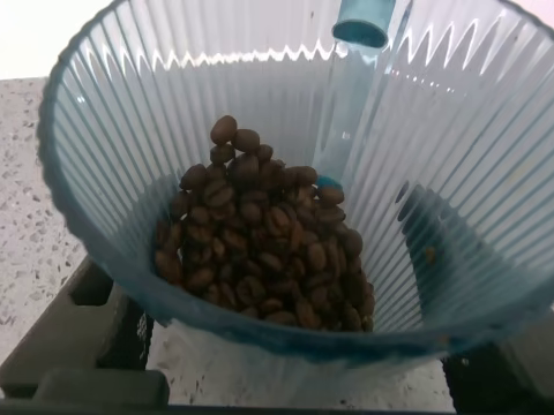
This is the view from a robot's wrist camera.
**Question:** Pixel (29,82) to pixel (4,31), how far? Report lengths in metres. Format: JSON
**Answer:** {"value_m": 0.026}

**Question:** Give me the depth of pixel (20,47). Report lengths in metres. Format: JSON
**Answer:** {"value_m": 0.188}

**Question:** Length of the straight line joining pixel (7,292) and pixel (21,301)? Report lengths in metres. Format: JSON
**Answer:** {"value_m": 0.008}

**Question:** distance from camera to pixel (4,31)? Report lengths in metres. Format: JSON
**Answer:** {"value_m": 0.180}

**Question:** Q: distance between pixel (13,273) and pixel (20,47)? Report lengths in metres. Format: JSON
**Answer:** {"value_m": 0.119}

